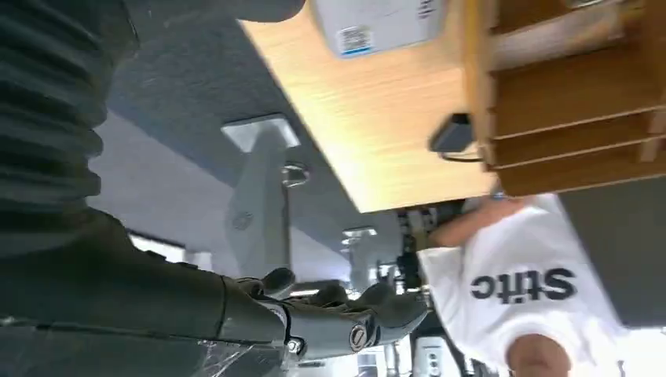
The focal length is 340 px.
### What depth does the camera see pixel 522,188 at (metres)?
About 0.263 m.

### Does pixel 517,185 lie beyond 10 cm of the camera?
Yes.

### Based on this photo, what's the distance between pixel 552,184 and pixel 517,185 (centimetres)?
Just about 2.4 cm.

